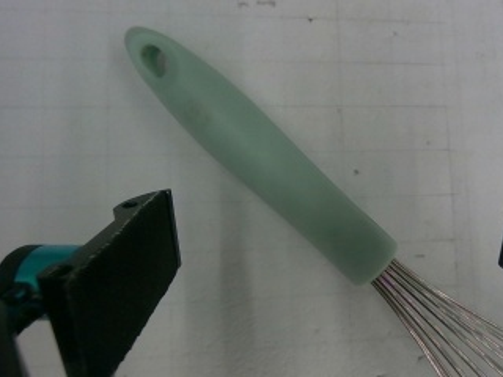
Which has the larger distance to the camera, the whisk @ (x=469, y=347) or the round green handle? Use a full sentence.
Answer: Between the whisk @ (x=469, y=347) and the round green handle, the object deeper in the scene is the whisk.
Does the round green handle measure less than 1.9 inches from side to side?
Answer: Yes
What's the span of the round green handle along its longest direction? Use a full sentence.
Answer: The real-world length of the round green handle comes to approximately 5.3 inches.
